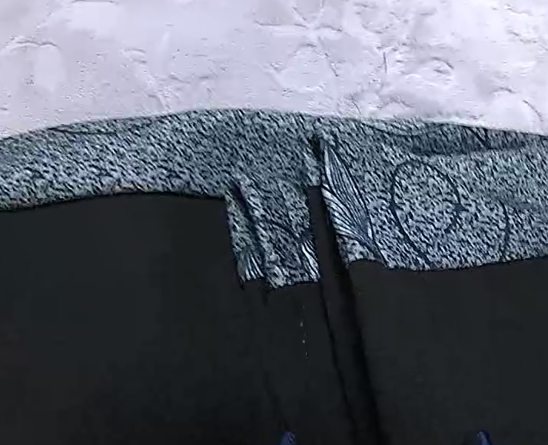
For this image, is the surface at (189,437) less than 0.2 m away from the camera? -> yes
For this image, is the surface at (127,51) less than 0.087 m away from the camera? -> no
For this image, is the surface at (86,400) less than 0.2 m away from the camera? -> yes
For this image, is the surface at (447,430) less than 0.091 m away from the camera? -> no
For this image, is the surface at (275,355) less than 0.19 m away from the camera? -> yes
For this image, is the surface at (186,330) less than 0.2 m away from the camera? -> yes
